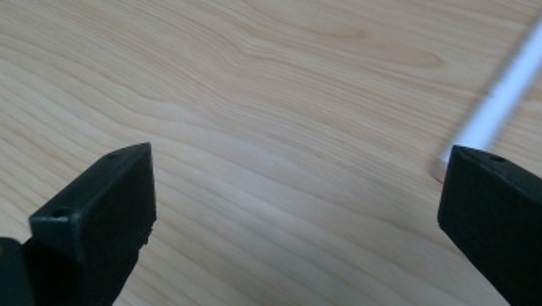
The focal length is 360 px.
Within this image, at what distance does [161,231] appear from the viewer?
13.7 centimetres

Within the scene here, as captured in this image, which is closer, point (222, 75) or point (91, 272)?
point (91, 272)

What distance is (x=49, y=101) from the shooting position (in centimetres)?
17.6

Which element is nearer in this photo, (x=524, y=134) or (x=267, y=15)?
(x=524, y=134)

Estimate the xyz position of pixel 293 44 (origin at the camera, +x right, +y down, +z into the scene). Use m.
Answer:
(0.012, -0.059, 0.194)

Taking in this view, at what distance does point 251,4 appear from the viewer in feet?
0.706

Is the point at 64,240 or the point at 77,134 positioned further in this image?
the point at 77,134

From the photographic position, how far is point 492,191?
0.077 metres

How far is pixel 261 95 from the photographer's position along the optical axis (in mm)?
174

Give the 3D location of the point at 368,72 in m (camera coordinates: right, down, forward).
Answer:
(0.050, -0.041, 0.180)

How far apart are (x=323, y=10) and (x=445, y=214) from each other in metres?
0.155

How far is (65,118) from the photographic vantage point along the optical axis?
0.557ft

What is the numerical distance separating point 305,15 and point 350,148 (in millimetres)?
96

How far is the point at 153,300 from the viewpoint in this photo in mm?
123

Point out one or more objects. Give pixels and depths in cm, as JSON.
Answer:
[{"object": "white pen", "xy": [513, 85], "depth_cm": 16.0}]

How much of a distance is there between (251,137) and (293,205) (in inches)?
1.50

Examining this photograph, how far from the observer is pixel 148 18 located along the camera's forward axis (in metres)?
0.210

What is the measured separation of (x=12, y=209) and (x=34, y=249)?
0.349 feet
